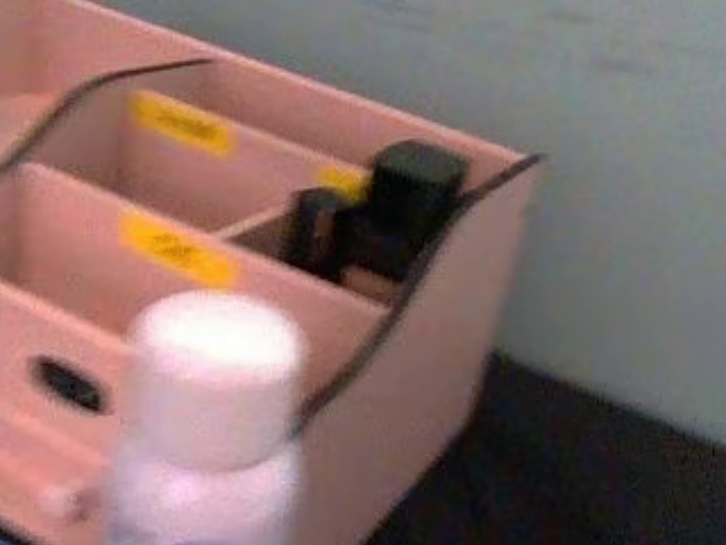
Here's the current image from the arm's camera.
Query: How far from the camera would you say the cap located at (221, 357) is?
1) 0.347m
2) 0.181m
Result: 2)
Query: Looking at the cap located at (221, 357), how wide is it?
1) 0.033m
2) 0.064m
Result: 1)
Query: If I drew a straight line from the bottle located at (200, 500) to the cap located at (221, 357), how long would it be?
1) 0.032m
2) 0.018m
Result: 1)
